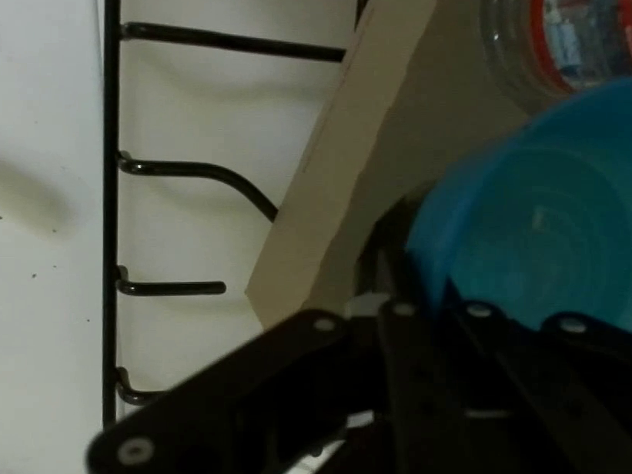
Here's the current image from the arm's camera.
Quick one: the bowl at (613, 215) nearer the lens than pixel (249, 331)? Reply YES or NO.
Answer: YES.
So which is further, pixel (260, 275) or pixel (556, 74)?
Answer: pixel (260, 275)
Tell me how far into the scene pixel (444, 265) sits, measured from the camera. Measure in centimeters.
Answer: 14.1
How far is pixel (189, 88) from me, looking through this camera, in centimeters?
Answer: 29.1
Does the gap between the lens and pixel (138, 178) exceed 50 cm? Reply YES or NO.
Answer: NO.
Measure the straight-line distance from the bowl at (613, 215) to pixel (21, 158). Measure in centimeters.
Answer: 26.0
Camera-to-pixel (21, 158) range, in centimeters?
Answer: 27.3
